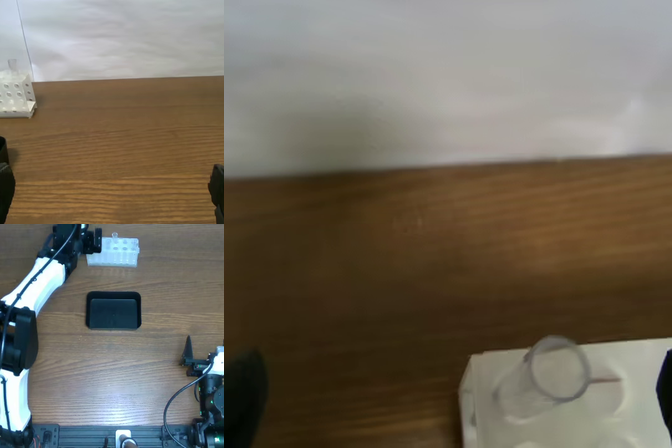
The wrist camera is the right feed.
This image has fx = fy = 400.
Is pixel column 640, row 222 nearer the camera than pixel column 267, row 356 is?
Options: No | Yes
No

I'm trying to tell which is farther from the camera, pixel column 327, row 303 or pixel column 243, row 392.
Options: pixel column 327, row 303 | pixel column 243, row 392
pixel column 327, row 303

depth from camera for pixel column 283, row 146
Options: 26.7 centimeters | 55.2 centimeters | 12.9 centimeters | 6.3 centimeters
26.7 centimeters

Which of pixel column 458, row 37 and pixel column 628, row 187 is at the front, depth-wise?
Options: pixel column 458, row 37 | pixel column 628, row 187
pixel column 458, row 37

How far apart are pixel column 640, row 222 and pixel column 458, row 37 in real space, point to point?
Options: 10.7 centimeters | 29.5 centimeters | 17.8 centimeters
17.8 centimeters

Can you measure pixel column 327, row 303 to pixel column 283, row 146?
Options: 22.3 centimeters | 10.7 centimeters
10.7 centimeters

